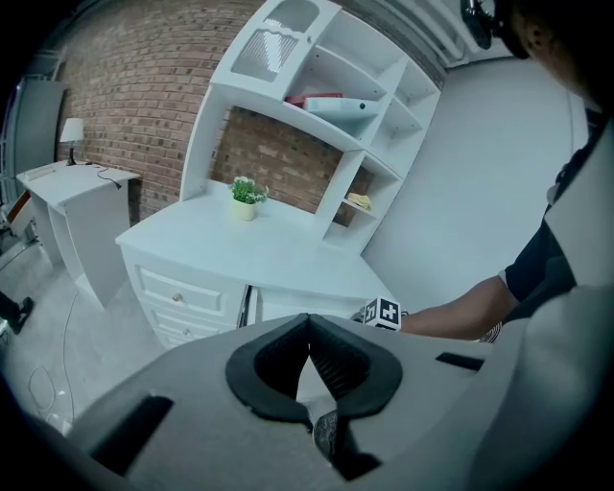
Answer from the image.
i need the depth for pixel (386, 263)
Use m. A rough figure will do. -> 1.02 m
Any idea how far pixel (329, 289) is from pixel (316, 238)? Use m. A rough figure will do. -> 0.36 m
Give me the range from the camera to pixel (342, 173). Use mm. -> 709 mm
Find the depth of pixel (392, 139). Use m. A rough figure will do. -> 0.75 m
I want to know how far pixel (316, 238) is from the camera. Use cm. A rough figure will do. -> 78 cm
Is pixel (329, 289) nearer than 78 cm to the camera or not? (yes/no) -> yes
